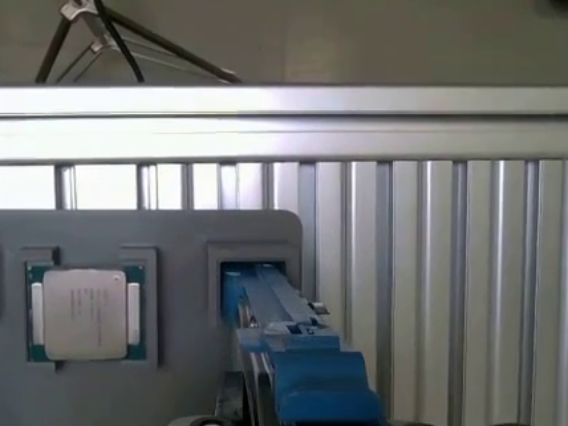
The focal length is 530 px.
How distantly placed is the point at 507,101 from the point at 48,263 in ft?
0.837

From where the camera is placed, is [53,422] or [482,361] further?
[482,361]

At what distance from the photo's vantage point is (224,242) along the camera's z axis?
0.256m

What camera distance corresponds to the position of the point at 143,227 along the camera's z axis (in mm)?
256

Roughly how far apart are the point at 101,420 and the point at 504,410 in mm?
216

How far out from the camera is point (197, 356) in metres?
0.256

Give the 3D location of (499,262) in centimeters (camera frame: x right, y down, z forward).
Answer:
(11.7, 2.7, 29.7)

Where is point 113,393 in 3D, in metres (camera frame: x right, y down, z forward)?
(-0.084, 0.089, 0.249)

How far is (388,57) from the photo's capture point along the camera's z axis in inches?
46.43

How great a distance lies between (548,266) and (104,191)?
24.3 cm

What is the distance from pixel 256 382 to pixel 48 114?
191 mm

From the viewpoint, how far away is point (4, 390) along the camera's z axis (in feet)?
0.780

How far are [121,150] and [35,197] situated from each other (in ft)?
0.159

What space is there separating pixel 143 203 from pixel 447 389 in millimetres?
191

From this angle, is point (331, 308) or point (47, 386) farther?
point (331, 308)

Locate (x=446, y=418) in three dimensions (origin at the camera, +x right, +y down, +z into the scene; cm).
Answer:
(8.8, 11.2, 28.9)

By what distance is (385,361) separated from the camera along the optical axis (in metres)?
0.283

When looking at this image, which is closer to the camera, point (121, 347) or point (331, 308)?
point (121, 347)

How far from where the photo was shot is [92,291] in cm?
24.0

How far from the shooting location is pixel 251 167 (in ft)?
0.891

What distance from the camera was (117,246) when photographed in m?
0.252
